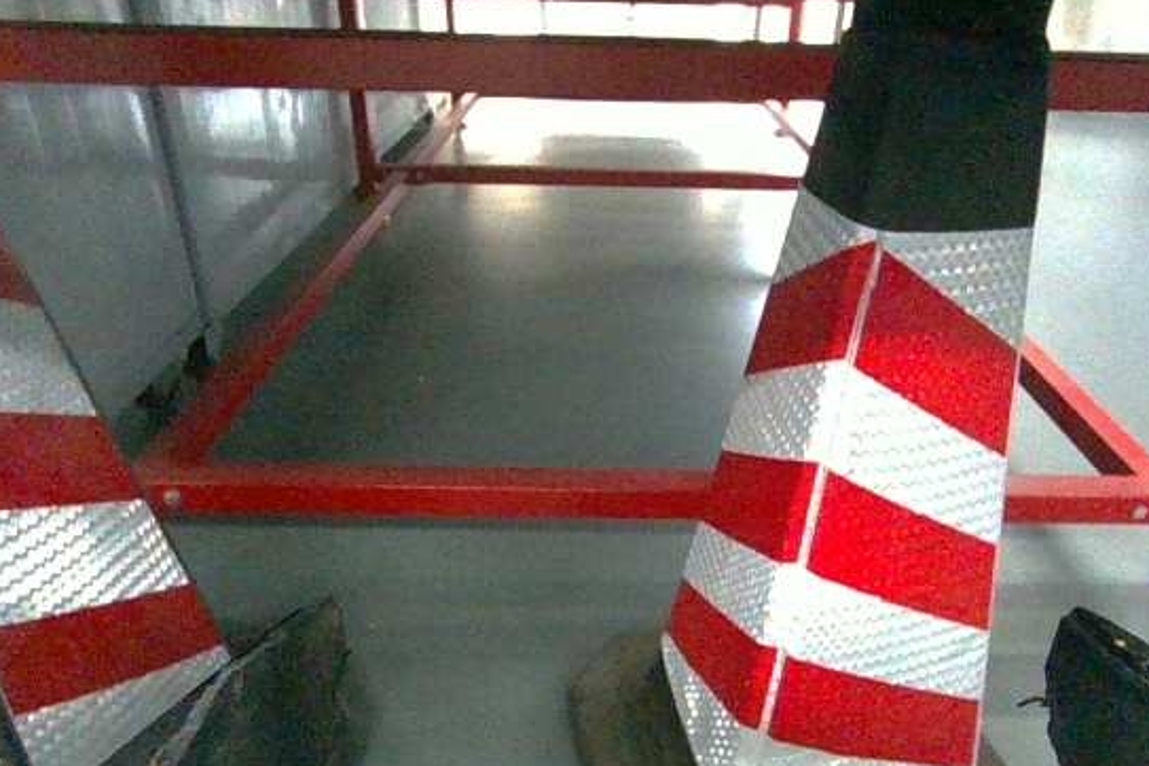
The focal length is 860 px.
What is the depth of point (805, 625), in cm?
53.6
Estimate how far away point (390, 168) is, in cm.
207.3
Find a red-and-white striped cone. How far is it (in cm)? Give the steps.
Pixel: (826, 640)
Opposite edges: (747, 368), (1012, 396)
Size in pixels = √((1012 - 747)² + (396 - 368)²) = 266 px
Real size ≈ 16.3 cm
Depth = focal length × real size / size in pixels = 860 × 16.3 / 266 = 52.7 cm
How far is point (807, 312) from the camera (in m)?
0.500
